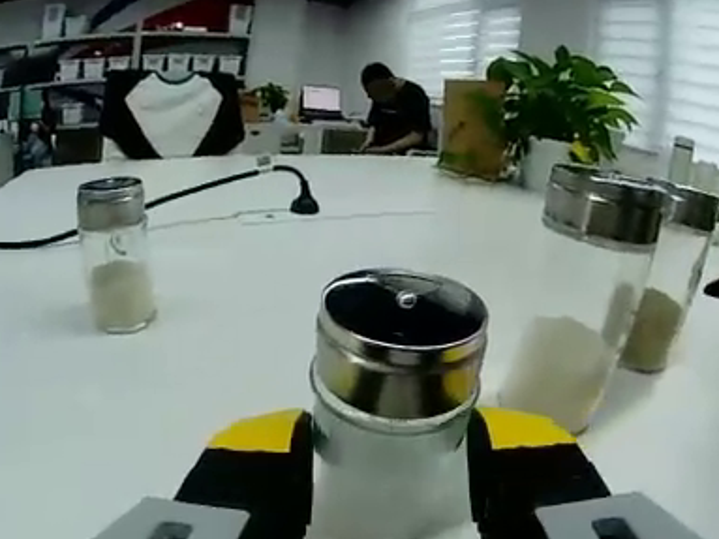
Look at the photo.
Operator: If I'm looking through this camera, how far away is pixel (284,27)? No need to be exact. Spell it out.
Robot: four thousand two hundred eighty-seven millimetres
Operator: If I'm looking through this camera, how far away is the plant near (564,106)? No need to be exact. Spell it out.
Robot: seven hundred forty-eight millimetres
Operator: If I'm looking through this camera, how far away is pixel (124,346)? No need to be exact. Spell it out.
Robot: two hundred two millimetres
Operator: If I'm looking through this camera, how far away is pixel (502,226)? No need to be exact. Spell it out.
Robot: five hundred twenty-seven millimetres
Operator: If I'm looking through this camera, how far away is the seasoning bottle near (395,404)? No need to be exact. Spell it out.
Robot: eighty-nine millimetres
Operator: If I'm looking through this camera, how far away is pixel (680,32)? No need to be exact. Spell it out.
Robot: one thousand four hundred thirteen millimetres
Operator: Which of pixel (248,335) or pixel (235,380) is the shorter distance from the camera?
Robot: pixel (235,380)
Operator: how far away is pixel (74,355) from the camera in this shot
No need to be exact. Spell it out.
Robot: one hundred eighty-four millimetres
